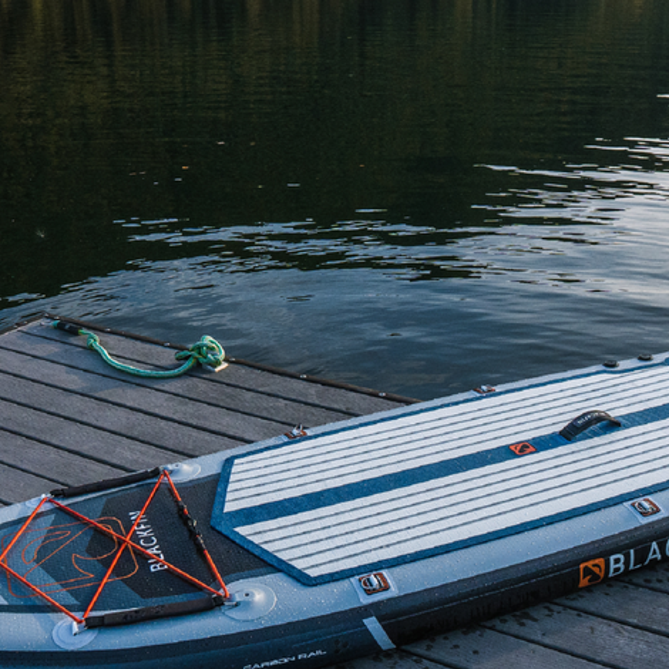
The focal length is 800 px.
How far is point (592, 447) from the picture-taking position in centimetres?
408

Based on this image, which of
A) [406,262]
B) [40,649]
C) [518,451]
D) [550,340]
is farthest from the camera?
[406,262]

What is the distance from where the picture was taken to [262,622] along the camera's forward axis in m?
3.12

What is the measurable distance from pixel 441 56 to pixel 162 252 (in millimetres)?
17322

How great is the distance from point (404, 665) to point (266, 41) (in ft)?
90.2

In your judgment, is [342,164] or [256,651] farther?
[342,164]

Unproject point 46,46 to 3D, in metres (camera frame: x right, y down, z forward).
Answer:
(-9.66, -9.66, 27.38)

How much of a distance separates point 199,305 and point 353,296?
1646 mm

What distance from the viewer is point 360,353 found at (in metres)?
7.46

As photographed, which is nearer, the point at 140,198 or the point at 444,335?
the point at 444,335

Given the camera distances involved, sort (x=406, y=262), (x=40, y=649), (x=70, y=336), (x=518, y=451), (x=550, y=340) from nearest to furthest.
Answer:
(x=40, y=649), (x=518, y=451), (x=70, y=336), (x=550, y=340), (x=406, y=262)

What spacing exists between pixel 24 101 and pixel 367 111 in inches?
317

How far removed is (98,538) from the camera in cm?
357

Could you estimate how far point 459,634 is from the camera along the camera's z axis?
132 inches

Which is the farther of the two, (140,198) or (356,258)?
(140,198)

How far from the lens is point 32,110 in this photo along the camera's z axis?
1805 centimetres

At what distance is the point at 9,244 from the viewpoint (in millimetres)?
10350

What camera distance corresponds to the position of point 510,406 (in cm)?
450

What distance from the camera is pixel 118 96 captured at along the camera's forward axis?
19.6 meters

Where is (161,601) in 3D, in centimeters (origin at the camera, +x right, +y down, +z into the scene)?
(-69, 107, 322)

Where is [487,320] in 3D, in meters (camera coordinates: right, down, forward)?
(1.56, -0.14, 8.13)

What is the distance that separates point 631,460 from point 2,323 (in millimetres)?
6417

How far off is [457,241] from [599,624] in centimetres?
741
